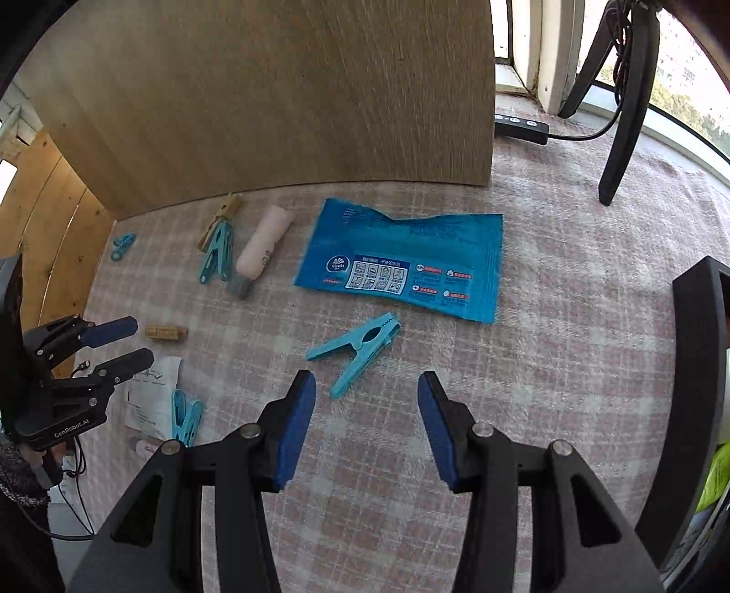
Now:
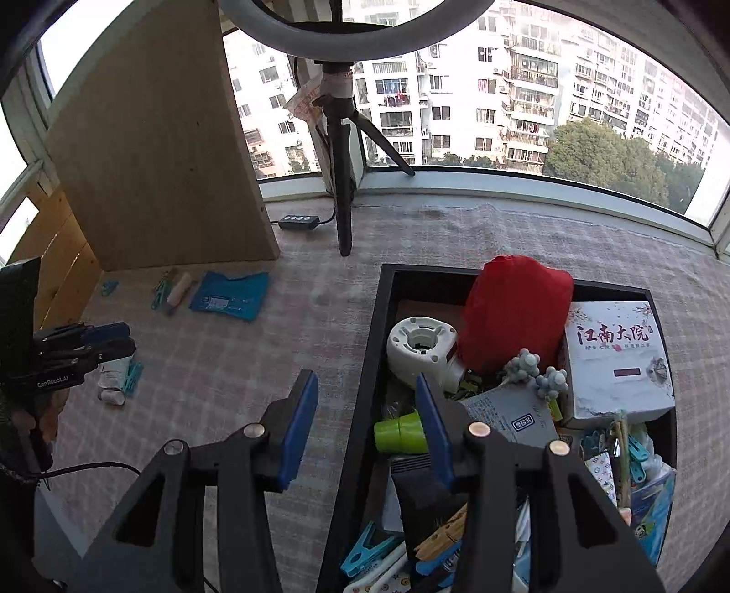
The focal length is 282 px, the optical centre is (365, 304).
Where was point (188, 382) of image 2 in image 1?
[332, 459]
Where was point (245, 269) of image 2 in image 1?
[421, 201]
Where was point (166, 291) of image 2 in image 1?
[230, 245]
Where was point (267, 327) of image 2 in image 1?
[523, 341]
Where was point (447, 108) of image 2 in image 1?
out of view
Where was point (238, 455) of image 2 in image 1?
on the gripper
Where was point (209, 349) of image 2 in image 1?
[380, 390]
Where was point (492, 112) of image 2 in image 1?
out of view
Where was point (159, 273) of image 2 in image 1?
[207, 211]
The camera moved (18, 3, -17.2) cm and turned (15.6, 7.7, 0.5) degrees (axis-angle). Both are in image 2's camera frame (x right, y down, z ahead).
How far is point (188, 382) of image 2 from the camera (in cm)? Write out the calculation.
Same point in image 1: (332, 459)
Lens distortion: too large to triangulate
Estimated depth: about 28.2 cm
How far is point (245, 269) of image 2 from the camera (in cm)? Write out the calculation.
Same point in image 1: (421, 201)
Lens distortion: too large to triangulate
Estimated depth: about 36.5 cm
